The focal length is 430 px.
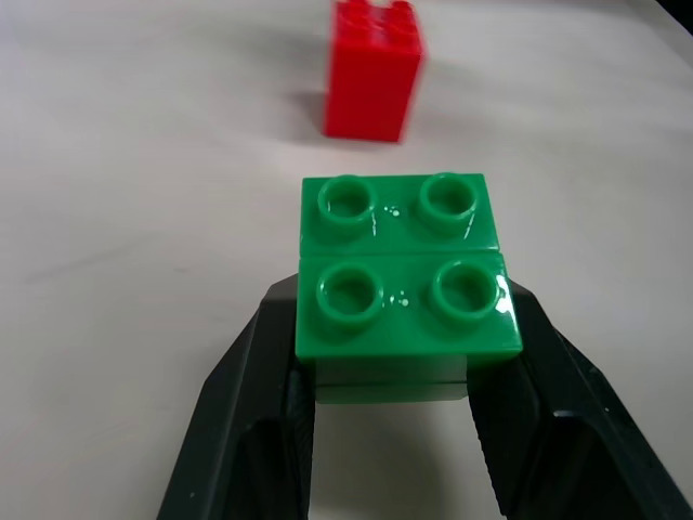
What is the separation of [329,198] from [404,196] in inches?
0.53

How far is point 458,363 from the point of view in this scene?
6.6 centimetres

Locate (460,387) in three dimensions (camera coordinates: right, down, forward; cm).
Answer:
(2.1, 2.3, 7.7)

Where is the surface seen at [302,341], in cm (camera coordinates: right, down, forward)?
(-0.7, 1.2, 6.4)

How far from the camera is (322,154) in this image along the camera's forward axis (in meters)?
0.154

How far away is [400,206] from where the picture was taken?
0.250ft

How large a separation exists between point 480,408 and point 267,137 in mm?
119

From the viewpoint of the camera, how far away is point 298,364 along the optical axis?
0.216ft

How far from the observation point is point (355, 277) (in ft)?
0.222

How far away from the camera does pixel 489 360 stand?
0.066 metres

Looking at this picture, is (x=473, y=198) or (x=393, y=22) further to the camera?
(x=393, y=22)

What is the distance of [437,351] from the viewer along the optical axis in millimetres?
63

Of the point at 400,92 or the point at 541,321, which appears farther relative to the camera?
the point at 400,92

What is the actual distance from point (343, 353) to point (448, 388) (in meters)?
0.026

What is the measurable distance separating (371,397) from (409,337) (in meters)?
0.022

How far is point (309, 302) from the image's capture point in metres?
0.068

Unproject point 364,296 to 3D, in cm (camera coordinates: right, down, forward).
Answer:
(0.3, 0.6, 6.8)

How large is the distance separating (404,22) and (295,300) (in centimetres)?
11.8

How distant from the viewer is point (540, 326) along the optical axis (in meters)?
0.070

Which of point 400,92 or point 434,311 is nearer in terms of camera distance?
point 434,311
